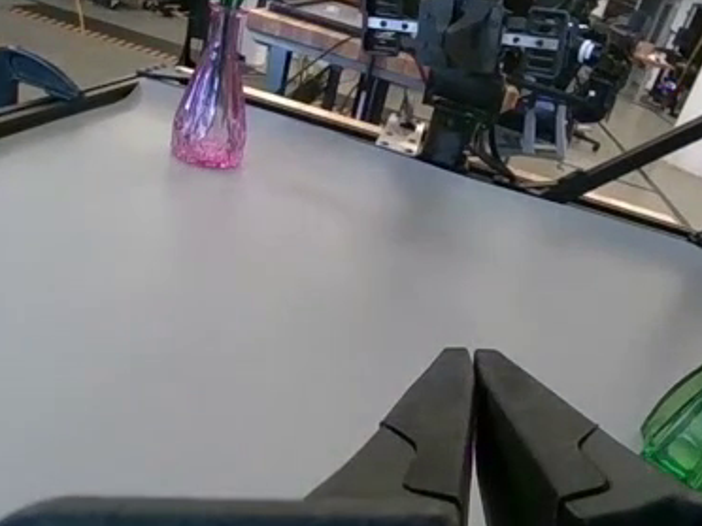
How far into the scene is the spot at pixel (436, 481), counting from the camera (cm)? A rough figure will do. Just the number. 6
Estimate, in the real 3D scene, the distance from the spot at pixel (163, 389) to the spot at pixel (436, 481). [cm] A rough figure will do. Just the number. 29
Is the spot at pixel (572, 328) nearer than 90 centimetres to the camera or not? Answer yes or no. yes
The spot at pixel (525, 460) or the spot at pixel (163, 389): which one is farther away from the camera? spot at pixel (163, 389)
Estimate the camera's range to the spot at pixel (221, 202). [cm] A rough figure will do. Just the number. 54
Please tell me the depth of the spot at pixel (351, 279) as seen from the camera. [cm] A rough figure will do. Just the number. 47
Let me know the depth of the spot at pixel (518, 204). [cm] A rough figure will do. Just the number. 71
